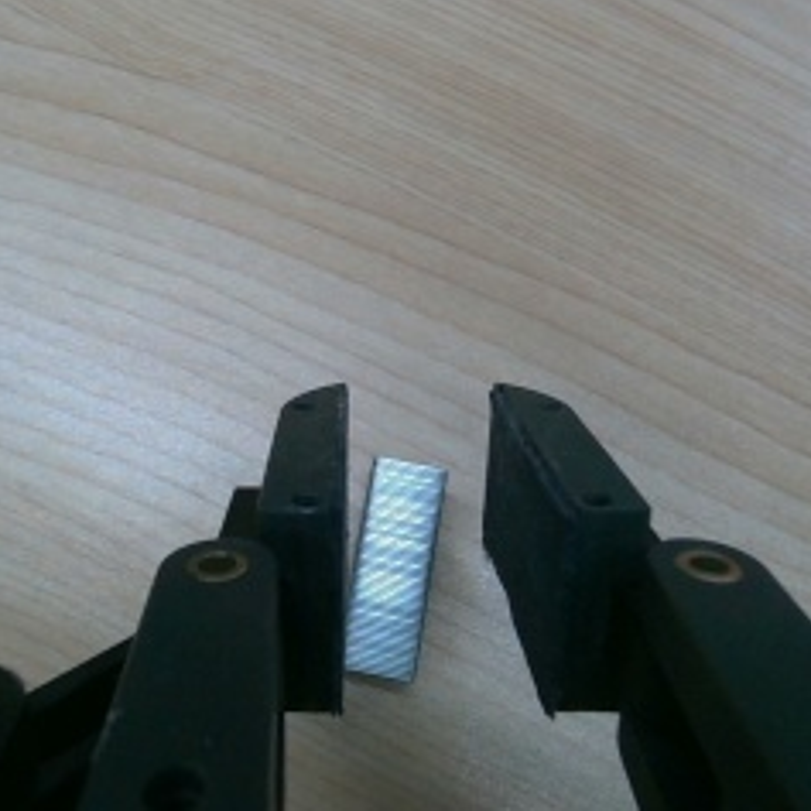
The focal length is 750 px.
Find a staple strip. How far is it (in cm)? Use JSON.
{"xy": [398, 566], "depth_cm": 12.0}
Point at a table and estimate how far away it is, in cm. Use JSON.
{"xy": [665, 196], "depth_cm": 15.9}
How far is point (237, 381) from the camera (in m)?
0.14
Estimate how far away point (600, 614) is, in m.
0.07
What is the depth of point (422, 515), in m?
0.12
